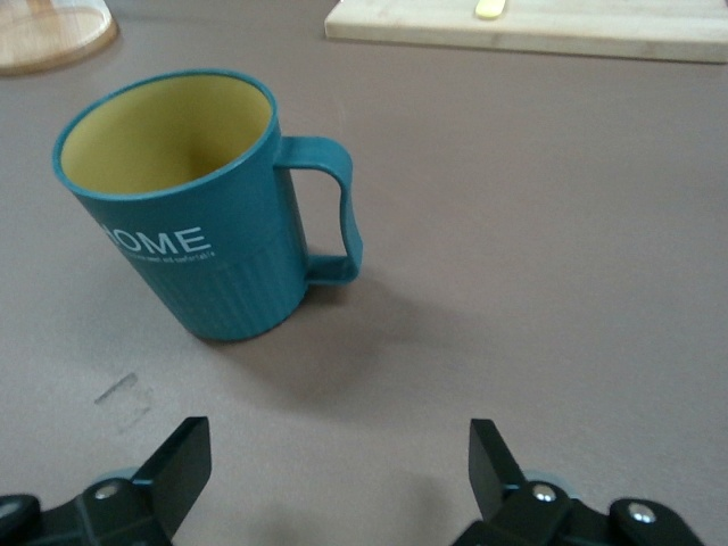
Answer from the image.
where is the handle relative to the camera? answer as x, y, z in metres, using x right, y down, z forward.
(-0.017, -0.047, 0.166)
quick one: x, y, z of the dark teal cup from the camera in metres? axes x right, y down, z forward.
(-0.091, -0.056, 0.212)
